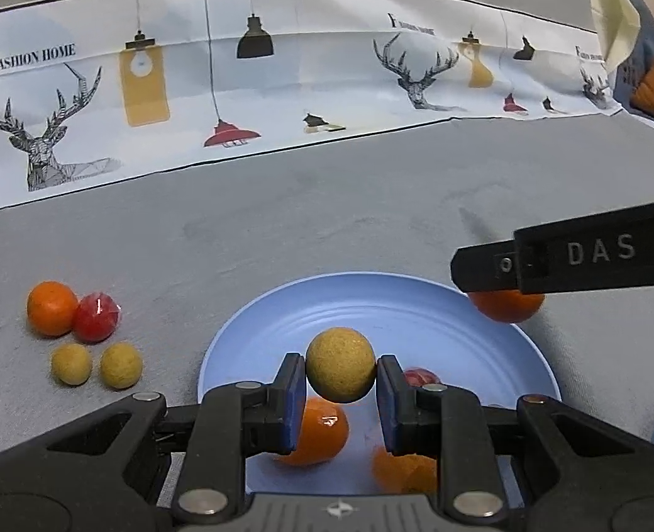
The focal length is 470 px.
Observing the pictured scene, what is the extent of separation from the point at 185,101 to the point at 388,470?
1.865ft

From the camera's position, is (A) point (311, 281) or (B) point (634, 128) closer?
(A) point (311, 281)

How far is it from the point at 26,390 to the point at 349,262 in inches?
10.37

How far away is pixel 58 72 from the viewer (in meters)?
0.50

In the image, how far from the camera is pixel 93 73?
20.88 inches

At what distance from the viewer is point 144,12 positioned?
533 mm

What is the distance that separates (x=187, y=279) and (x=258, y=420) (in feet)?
0.89

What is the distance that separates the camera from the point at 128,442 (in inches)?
2.98

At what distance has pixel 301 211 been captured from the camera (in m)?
0.45

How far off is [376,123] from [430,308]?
0.46 meters

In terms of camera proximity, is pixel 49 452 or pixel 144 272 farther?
pixel 144 272

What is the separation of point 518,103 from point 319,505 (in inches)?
40.12

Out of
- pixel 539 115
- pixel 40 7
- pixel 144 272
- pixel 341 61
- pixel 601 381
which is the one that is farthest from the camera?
pixel 539 115

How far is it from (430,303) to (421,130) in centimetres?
45.0

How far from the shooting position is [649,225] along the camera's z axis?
0.08m

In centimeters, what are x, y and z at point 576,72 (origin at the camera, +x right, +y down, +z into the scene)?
(62.3, -48.1, 97.9)

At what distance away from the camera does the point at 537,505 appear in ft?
0.19

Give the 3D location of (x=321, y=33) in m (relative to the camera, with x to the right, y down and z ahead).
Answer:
(-0.011, -0.357, 0.659)

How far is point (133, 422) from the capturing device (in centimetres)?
8.4

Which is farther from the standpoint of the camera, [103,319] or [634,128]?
[634,128]

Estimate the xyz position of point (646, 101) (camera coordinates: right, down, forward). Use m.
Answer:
(1.012, -0.517, 1.167)

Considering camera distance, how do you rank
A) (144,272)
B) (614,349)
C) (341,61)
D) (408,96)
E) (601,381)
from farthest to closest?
(408,96) > (341,61) > (144,272) > (614,349) > (601,381)

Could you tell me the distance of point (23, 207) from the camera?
0.43m
